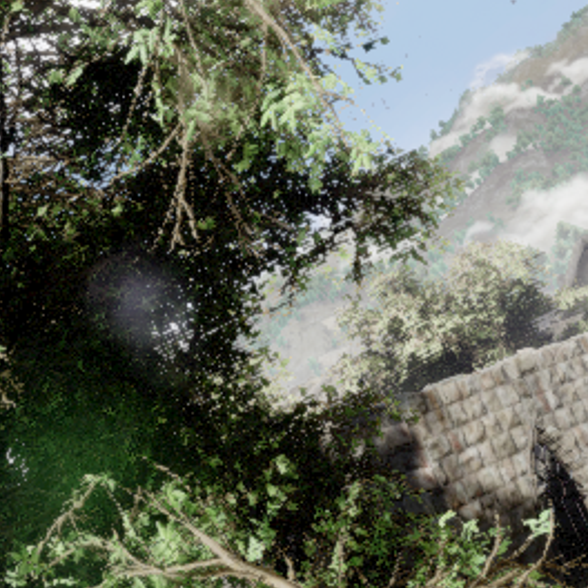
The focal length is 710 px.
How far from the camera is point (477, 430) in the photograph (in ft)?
49.5

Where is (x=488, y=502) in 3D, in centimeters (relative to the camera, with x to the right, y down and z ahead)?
(339, 365, 1462)

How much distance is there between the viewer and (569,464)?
1633cm

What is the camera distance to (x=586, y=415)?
16.9m

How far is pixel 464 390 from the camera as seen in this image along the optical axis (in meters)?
15.3

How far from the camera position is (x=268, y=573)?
2317 mm

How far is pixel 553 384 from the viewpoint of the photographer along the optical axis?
16.7 meters

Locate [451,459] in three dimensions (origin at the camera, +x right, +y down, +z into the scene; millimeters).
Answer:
(2727, 2911, 14482)

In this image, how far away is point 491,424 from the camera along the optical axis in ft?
50.3

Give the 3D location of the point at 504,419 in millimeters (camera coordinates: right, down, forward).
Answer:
(3982, 2318, 15580)

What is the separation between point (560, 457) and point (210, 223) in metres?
13.1

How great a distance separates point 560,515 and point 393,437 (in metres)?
6.69

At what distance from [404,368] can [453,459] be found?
38.4 feet

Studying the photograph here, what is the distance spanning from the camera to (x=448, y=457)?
1447 cm

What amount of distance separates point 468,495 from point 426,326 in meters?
10.9

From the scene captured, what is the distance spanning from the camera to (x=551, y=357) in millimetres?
17000
